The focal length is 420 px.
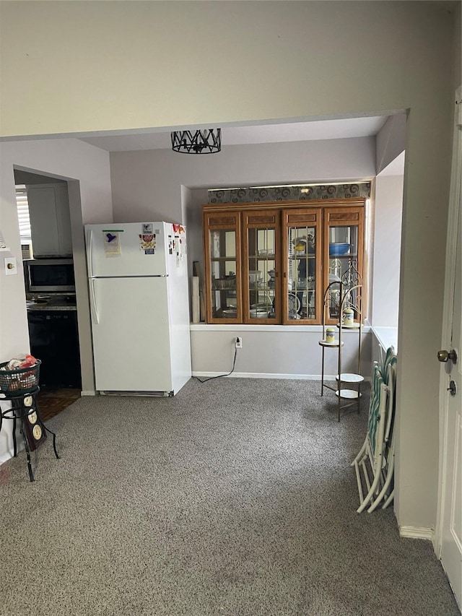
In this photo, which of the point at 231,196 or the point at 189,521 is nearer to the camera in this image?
the point at 189,521

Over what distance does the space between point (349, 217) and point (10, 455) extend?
3.60 m

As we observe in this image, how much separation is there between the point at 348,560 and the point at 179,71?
2385 mm

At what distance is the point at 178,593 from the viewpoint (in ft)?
5.81

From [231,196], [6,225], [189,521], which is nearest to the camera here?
[189,521]

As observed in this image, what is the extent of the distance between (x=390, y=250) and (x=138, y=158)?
2.75 meters

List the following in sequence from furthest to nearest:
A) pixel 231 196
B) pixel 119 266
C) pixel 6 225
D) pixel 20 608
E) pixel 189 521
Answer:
pixel 231 196 → pixel 119 266 → pixel 6 225 → pixel 189 521 → pixel 20 608

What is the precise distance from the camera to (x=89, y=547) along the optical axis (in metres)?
2.05

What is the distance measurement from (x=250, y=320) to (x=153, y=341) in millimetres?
1124

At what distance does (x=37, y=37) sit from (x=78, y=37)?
204mm

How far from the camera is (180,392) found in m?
4.17

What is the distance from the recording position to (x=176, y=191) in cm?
432

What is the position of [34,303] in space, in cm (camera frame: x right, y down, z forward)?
(-207, -5, 436)

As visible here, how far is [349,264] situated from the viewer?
435 centimetres

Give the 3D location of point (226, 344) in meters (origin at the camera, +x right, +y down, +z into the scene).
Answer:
(-0.05, 0.40, 4.56)

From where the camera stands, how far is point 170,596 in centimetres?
175

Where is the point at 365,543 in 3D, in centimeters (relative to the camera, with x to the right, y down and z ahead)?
(66, 115, 203)

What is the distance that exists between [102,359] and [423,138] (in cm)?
330

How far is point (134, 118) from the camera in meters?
1.95

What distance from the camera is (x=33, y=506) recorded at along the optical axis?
2.39 m

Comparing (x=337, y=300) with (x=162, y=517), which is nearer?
(x=162, y=517)

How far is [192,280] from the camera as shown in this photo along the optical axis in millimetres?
4633

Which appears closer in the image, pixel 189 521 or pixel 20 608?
pixel 20 608
